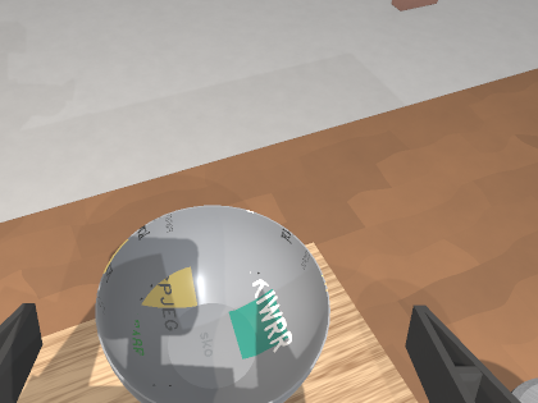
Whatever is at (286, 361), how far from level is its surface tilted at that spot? 48°
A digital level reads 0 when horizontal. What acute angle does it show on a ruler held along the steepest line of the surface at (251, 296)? 40°
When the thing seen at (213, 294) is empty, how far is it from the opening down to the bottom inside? 8 centimeters
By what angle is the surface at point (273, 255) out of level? 69°
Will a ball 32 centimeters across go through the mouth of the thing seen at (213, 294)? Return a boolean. false
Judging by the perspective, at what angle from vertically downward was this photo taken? 41°
